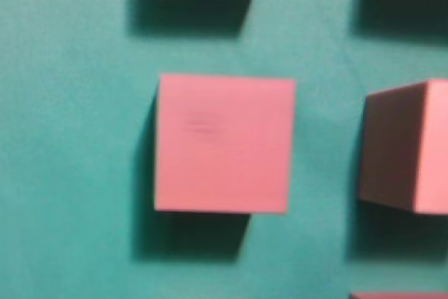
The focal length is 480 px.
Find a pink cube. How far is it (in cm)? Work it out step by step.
Location: (224, 127)
Edge pixels: (221, 211), (227, 77)
Size in the image = sqrt((227 - 221)^2 + (211 - 77)^2) = 134 px
True size ≈ 3.0 cm
Distance from the camera = focal length * true size / size in the image = 480 * 3.0 / 134 = 10.7 cm
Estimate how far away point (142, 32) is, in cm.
13.2
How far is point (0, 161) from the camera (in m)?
0.134
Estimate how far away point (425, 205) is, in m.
0.112
